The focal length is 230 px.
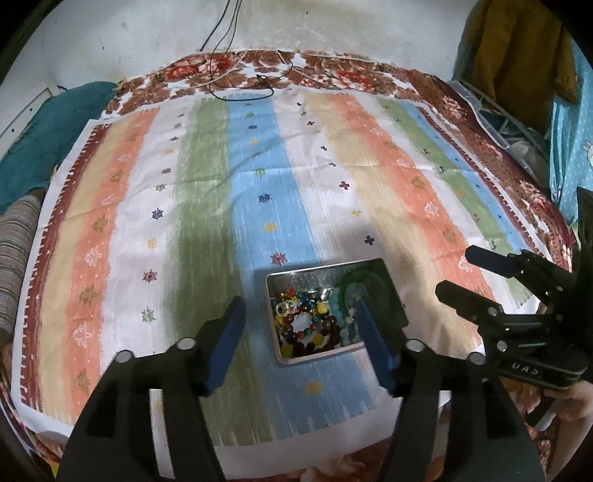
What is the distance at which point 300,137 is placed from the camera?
0.462 meters

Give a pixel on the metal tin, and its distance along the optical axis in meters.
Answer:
[326, 271], 0.252 meters

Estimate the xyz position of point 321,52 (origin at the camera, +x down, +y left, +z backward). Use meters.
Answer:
(-0.840, -0.091, -0.728)

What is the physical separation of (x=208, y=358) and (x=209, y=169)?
0.390 meters

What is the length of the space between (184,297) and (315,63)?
928 mm

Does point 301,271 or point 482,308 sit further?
point 301,271

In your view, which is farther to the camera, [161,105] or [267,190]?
[161,105]

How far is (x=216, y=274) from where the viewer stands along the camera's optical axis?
28.4cm

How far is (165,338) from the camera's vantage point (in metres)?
0.225

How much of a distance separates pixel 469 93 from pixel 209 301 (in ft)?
4.806

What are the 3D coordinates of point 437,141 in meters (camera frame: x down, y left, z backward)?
(-0.341, -0.451, -0.598)

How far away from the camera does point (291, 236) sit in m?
0.335

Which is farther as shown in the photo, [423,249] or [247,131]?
[247,131]

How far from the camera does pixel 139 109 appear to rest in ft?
1.650

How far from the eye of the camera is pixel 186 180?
1.211 ft

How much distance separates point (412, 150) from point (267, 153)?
1.266 feet

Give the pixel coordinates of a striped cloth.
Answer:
(259, 178)

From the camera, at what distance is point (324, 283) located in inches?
10.82

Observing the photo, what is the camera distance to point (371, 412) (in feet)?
0.662
